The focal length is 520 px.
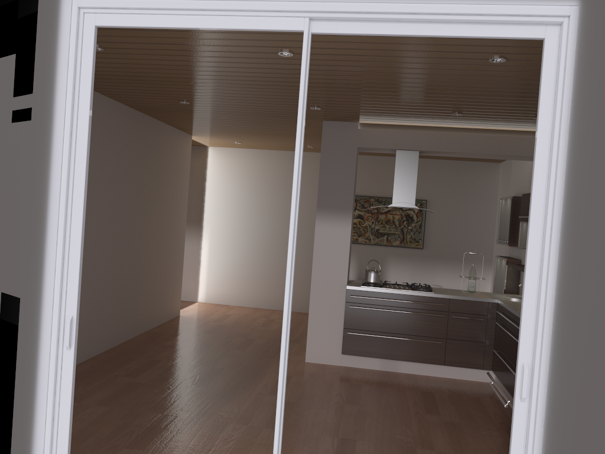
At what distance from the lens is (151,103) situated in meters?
5.53

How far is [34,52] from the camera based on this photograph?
2.55 meters

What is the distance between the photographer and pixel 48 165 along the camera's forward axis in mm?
2550

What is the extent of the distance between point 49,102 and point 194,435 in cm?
248

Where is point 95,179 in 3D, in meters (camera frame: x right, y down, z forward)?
(-2.08, -0.48, 5.27)

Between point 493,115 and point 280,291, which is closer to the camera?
point 493,115

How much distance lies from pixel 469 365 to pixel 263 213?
4496 mm

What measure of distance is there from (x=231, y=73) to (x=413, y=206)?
2612mm

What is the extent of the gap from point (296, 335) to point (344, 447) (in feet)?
11.1

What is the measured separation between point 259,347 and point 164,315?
1.70 metres

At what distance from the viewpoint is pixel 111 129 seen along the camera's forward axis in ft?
18.1

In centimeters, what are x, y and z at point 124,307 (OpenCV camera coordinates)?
(-207, 93, 611)

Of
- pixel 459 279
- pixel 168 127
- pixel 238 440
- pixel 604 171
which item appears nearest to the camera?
pixel 604 171

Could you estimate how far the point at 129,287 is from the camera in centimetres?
619

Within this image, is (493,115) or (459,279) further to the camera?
(459,279)

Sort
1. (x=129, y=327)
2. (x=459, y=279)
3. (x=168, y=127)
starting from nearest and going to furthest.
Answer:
(x=129, y=327) < (x=168, y=127) < (x=459, y=279)

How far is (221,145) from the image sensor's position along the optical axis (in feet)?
28.6

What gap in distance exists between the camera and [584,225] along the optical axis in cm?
220

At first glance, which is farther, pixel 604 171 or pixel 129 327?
pixel 129 327

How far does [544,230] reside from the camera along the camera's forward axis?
2.27 m

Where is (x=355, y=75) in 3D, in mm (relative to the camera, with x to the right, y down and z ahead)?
(394, -1124, 3900)

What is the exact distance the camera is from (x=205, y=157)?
29.7 ft

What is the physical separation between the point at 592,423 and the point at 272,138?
5878 mm
